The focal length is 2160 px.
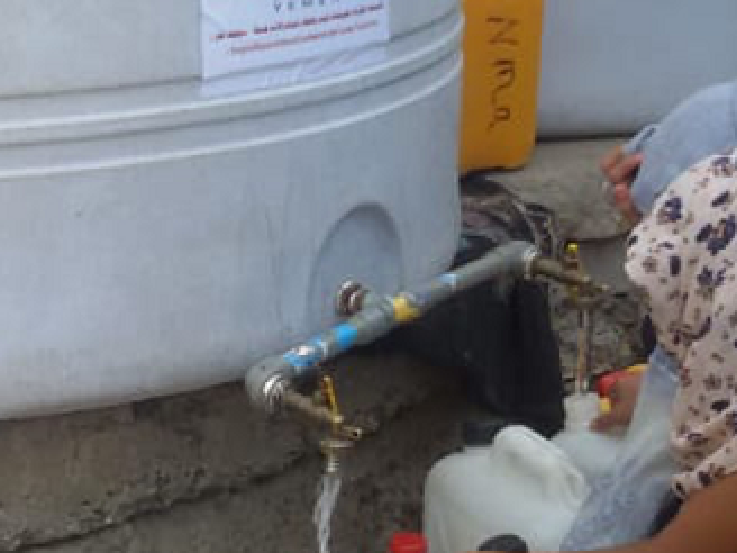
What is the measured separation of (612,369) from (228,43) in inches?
53.5

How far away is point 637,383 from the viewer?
283cm

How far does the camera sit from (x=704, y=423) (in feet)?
6.72

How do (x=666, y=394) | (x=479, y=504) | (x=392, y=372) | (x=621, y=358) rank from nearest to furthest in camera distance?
(x=666, y=394) → (x=479, y=504) → (x=392, y=372) → (x=621, y=358)

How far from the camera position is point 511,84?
12.1 feet

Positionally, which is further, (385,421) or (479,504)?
(385,421)

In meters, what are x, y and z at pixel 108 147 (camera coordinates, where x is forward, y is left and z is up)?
(2.64, 0.31, 0.16)

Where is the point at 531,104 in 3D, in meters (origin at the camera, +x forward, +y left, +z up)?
(3.74, -0.28, 0.30)

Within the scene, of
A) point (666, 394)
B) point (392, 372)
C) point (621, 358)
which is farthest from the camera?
point (621, 358)

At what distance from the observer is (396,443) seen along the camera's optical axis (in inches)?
130

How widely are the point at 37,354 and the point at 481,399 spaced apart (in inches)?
34.4

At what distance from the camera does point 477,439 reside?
2.83 metres

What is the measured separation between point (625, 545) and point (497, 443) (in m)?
0.62

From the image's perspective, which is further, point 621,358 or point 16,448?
point 621,358

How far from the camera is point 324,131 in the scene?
283 centimetres

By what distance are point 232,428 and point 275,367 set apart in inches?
10.6

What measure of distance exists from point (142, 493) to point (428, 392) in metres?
0.55

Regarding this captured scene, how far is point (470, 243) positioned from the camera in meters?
3.37

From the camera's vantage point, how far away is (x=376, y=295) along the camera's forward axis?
297 cm

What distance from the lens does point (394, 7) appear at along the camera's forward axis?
2.89 m

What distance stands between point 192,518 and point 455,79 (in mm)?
737

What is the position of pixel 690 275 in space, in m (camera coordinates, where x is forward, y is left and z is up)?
(2.06, -0.31, 0.00)

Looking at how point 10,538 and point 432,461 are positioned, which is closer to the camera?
point 10,538
